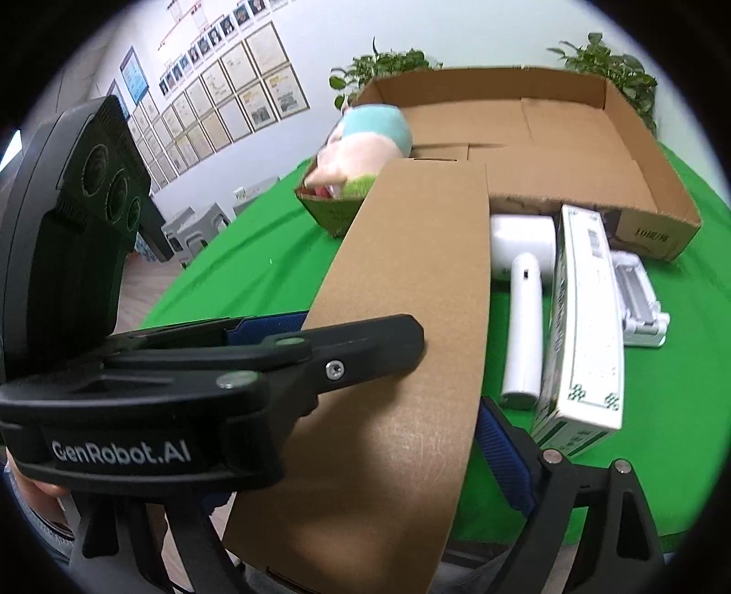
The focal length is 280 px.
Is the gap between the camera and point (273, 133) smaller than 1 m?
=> nope
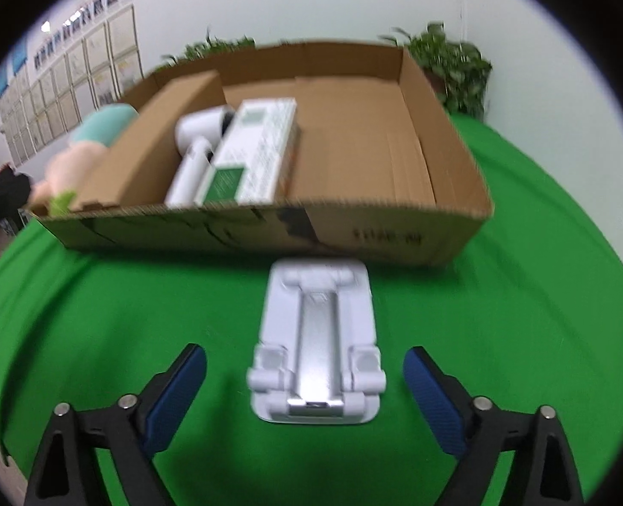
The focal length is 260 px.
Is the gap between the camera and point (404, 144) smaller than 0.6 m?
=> yep
